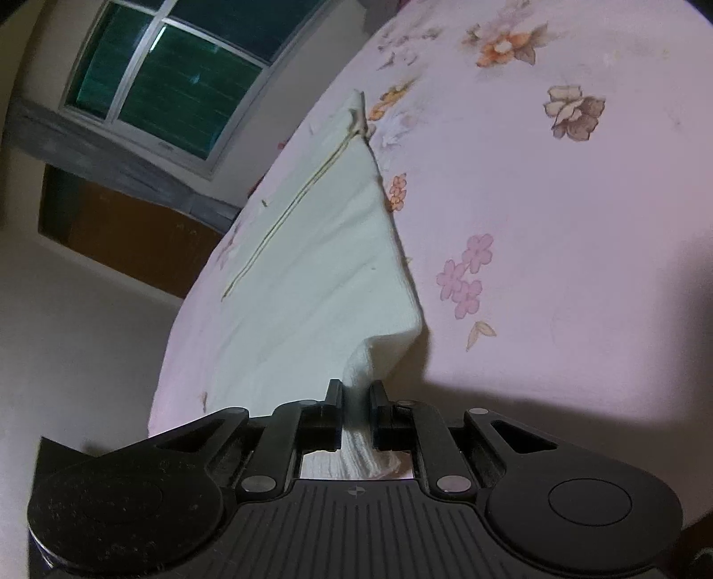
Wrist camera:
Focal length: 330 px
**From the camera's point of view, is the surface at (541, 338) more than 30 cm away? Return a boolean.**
false

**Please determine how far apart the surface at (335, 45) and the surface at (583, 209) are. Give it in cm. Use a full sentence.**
A straight line from the surface at (335, 45) to the surface at (583, 209) would be 200.7 cm long.

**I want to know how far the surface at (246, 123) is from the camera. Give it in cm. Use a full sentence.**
The distance from the camera to the surface at (246, 123) is 174.4 cm.

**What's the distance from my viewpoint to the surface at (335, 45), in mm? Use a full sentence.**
The range from the camera to the surface at (335, 45) is 1469 mm.

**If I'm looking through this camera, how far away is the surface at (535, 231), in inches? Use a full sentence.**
Looking through the camera, the surface at (535, 231) is about 5.5 in away.

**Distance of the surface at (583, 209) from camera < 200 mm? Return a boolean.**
true

